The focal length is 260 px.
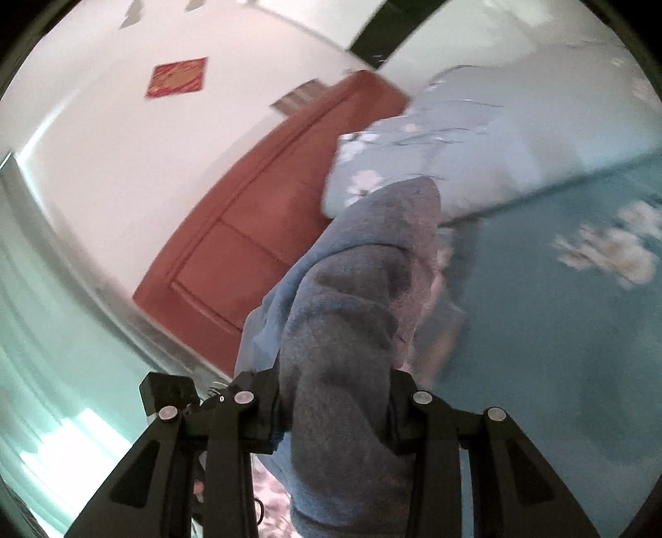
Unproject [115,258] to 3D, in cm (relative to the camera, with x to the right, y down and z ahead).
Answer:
(-90.9, -11.0, 79.2)

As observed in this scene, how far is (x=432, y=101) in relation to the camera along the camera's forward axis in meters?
0.798

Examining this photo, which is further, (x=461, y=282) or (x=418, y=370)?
(x=461, y=282)

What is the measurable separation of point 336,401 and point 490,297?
1.247ft

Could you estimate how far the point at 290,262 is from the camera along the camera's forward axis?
85.5cm

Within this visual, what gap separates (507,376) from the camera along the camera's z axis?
9.77 inches

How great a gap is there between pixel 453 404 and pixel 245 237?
0.770m

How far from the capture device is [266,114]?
3.464 ft

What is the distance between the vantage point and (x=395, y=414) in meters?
0.074

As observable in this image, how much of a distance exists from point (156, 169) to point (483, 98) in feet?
4.636

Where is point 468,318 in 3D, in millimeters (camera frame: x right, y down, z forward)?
(230, 57, 371)

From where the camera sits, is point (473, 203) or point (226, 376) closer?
point (473, 203)

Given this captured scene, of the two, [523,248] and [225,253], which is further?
[225,253]

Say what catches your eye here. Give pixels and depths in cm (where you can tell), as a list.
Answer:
- reddish-brown wooden door (256,231): 83.3 cm
- red diamond-shaped paper decoration (177,77)
- grey-blue garment (343,331)
- light blue flowered quilt (447,140): 64.1 cm
- teal bedsheet (538,331): 24.5 cm

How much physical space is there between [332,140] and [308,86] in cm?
56.2

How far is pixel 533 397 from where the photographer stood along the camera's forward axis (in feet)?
0.651

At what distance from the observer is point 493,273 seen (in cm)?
37.8

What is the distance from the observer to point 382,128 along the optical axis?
30.70 inches
